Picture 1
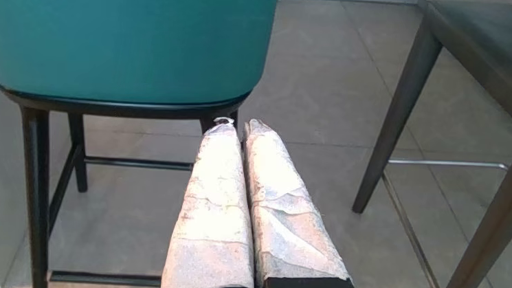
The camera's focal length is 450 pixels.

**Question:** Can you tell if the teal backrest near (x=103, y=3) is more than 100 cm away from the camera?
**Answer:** no

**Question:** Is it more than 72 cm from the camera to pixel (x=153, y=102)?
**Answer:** no

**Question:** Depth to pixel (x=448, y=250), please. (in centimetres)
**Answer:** 116.9 cm

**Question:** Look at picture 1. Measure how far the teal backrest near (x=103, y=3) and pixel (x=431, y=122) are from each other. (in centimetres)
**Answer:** 141.4 cm

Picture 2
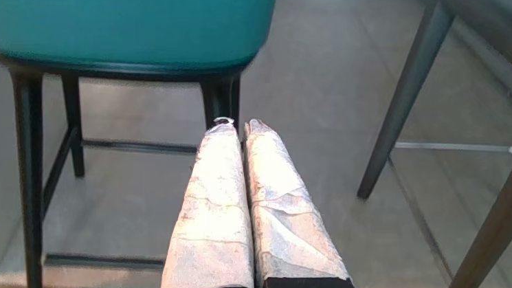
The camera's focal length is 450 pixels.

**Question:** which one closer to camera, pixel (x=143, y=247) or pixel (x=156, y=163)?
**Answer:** pixel (x=143, y=247)

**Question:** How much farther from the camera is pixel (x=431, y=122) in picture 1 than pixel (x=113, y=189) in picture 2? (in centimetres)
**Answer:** 53.4 cm

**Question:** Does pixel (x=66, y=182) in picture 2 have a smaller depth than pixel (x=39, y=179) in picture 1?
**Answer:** no

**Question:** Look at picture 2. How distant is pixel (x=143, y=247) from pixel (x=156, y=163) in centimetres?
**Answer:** 28.2 cm

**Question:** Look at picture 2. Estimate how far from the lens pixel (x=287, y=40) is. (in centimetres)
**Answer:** 188.8 cm

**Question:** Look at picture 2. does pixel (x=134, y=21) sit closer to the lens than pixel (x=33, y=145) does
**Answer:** yes

